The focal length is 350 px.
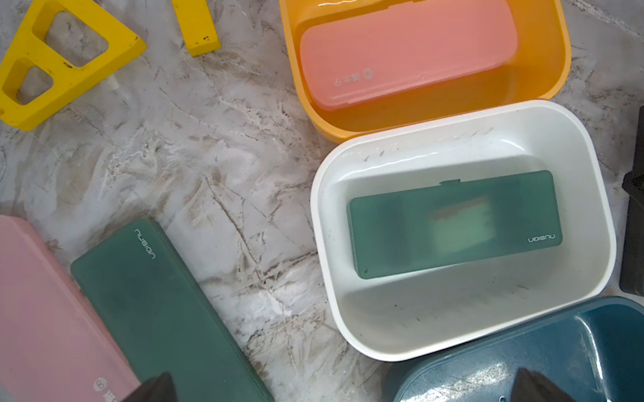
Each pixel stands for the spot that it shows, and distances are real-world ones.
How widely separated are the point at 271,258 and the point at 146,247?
103 mm

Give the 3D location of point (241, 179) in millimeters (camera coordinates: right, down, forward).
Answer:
(-74, -19, 331)

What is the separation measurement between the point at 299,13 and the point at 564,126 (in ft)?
0.843

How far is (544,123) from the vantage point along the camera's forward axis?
0.294 meters

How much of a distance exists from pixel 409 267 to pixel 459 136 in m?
0.123

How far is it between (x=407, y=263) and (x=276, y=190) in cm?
13.6

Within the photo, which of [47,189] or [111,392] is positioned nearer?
[111,392]

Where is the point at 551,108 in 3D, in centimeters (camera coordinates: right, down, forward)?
(19.3, -7.2, 27.8)

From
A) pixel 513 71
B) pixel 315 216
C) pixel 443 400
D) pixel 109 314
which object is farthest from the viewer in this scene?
pixel 513 71

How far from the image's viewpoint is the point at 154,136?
0.331 meters

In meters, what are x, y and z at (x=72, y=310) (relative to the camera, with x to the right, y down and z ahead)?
(-0.203, 0.084, 0.301)

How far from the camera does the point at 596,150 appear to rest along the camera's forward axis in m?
0.351

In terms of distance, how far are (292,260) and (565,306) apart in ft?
0.765

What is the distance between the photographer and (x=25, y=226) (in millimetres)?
312

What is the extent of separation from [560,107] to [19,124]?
0.460 m

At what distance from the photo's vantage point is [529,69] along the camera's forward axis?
32.5cm

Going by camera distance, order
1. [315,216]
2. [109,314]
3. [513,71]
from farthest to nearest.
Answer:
[513,71] > [109,314] > [315,216]

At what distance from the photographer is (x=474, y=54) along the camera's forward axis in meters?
0.328

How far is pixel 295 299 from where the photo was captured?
1.062 feet

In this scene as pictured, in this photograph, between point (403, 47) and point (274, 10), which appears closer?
point (403, 47)

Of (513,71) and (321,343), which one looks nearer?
(321,343)

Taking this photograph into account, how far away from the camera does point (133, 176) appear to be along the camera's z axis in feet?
1.073

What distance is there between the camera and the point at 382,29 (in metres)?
0.325
